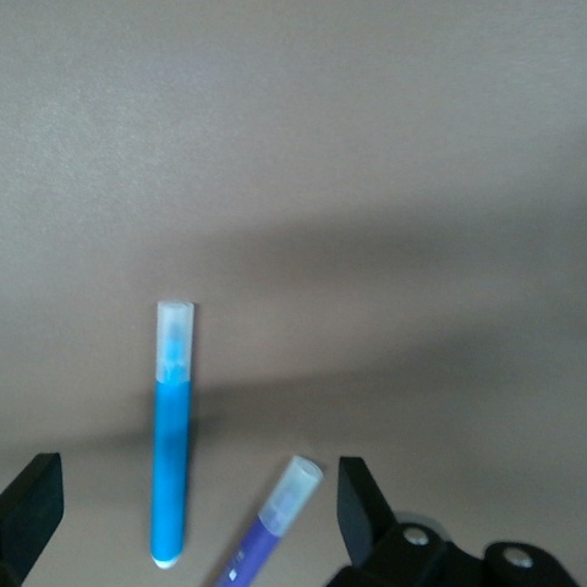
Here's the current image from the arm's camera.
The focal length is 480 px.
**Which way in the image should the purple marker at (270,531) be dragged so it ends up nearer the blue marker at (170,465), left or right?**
left

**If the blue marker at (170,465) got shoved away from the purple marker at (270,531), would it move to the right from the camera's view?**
no

